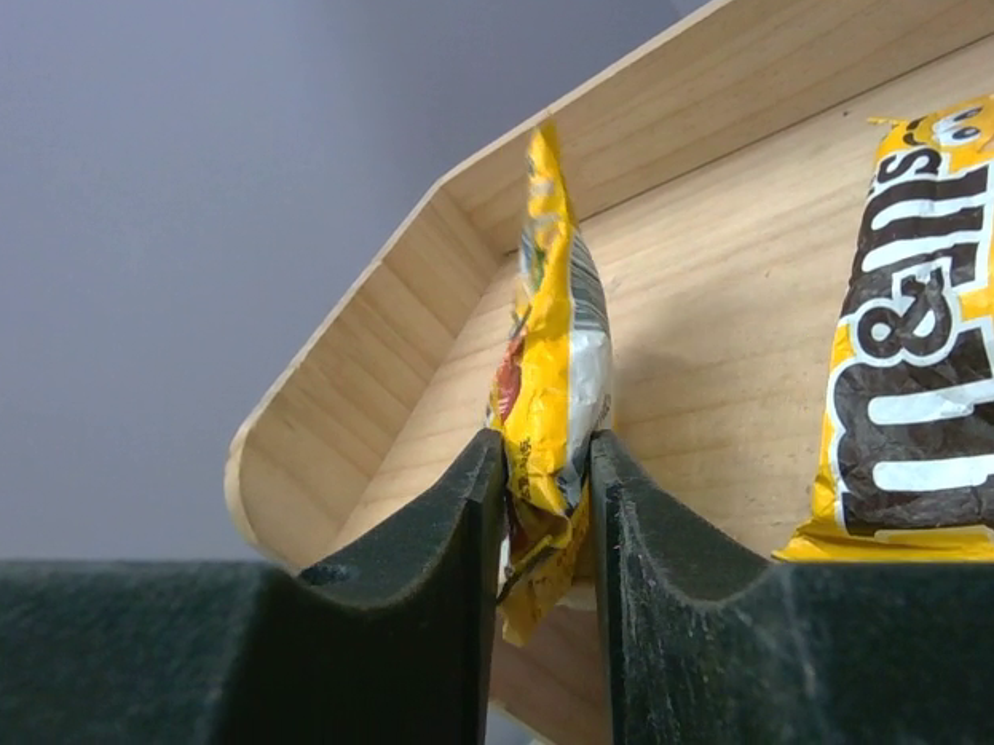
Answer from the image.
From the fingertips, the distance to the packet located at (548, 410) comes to 15 millimetres.
